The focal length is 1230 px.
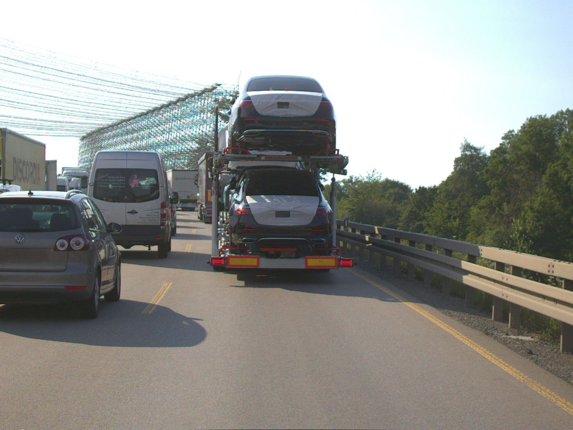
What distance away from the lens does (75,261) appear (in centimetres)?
1452

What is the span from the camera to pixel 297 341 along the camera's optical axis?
13171mm

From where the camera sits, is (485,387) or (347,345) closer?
(485,387)

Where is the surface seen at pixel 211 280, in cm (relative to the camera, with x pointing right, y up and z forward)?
(-137, -118, 2234)

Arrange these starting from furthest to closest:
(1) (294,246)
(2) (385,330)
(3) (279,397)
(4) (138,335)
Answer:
(1) (294,246) → (2) (385,330) → (4) (138,335) → (3) (279,397)

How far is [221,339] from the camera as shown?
524 inches

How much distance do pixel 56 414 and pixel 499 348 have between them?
5.65 m

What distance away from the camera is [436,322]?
15336 millimetres

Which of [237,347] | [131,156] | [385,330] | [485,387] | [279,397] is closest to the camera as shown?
[279,397]

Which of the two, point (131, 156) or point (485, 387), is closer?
point (485, 387)

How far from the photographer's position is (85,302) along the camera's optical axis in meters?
14.8

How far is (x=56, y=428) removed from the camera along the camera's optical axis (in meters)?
8.13

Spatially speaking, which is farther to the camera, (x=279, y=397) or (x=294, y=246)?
(x=294, y=246)

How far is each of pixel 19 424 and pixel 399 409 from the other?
8.85 ft

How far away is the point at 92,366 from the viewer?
36.4ft

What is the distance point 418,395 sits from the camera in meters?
9.62

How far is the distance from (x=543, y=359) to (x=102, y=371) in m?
4.35

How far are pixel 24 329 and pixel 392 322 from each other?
4519mm

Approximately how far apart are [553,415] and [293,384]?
2.31 m

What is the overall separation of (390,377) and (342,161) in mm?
13943

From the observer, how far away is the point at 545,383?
10308 millimetres

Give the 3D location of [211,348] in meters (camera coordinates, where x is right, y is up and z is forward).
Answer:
(-0.76, -1.35, 12.42)

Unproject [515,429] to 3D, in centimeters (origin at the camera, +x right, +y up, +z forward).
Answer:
(154, -144, 828)
